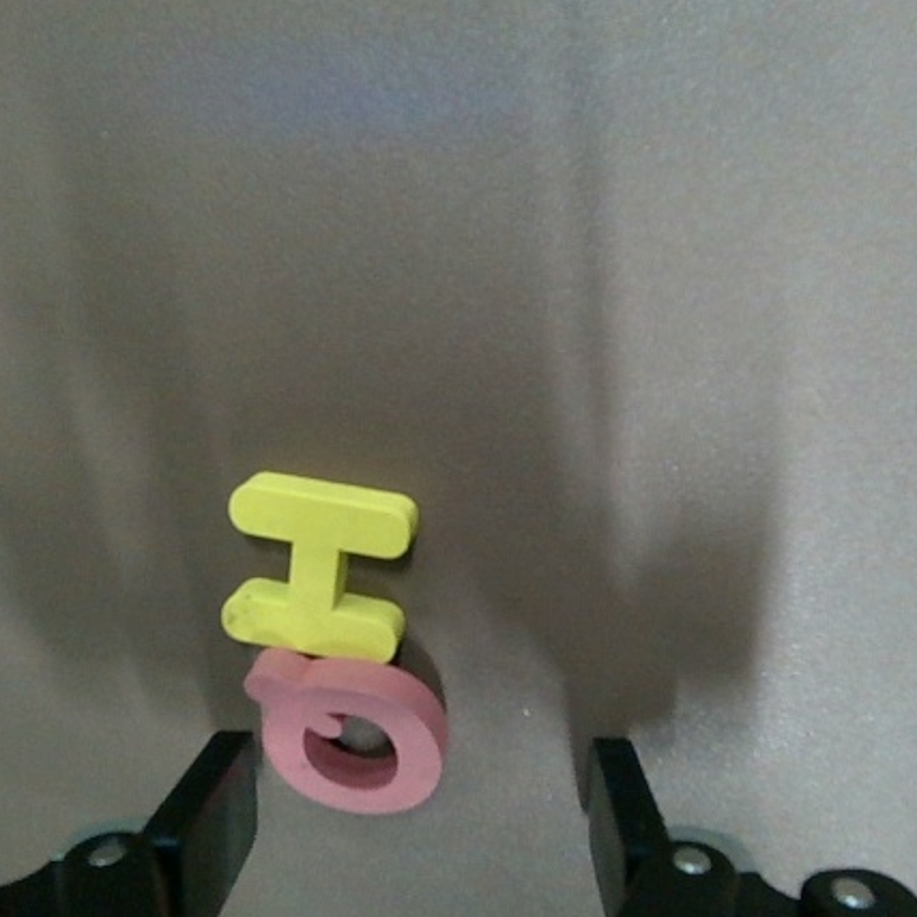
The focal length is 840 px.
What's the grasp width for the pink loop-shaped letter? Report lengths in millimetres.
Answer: 31
